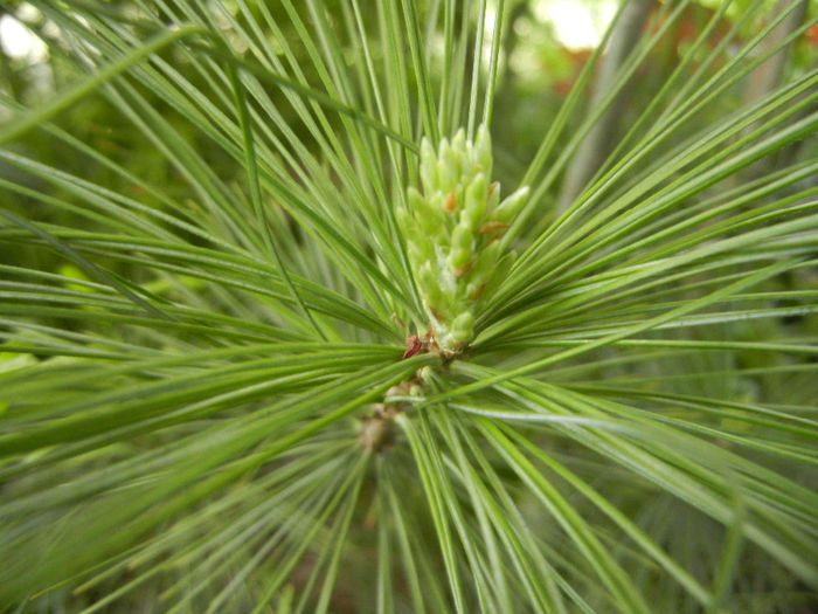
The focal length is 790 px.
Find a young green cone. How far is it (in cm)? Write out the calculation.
Position in the image: (456, 233)
Opposite edges: (449, 352), (463, 130)
Size in the image = √((463 - 449)² + (352 - 130)²) = 222 px
True size ≈ 3.0 cm
Distance from the camera = focal length × true size / size in the image = 790 × 3.0 / 222 = 10.7 cm
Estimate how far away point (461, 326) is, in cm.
11.2
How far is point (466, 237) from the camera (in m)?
0.104
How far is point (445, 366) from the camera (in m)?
0.120
